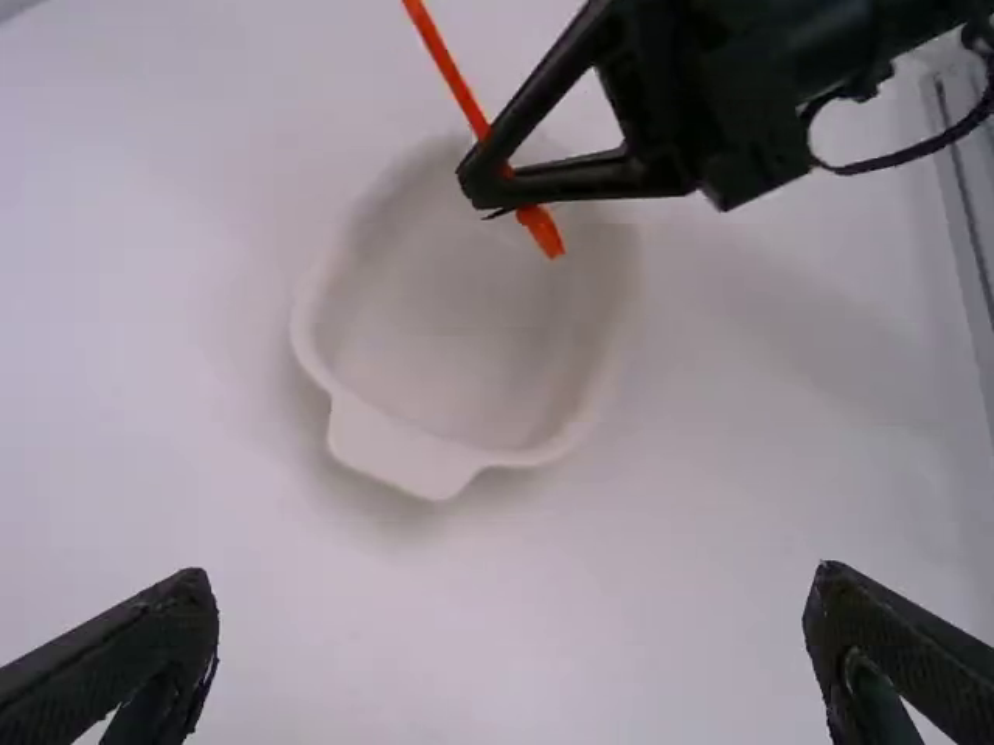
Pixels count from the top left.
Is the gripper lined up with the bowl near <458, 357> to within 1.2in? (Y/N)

N.

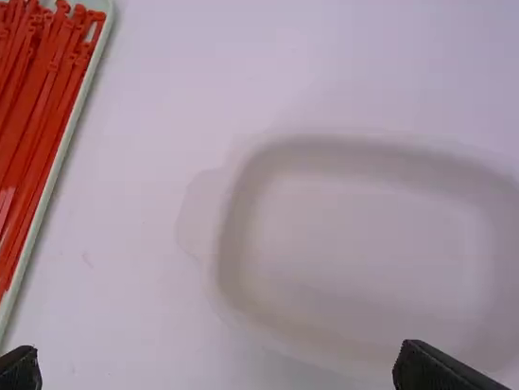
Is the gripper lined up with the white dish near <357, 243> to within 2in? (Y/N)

N.

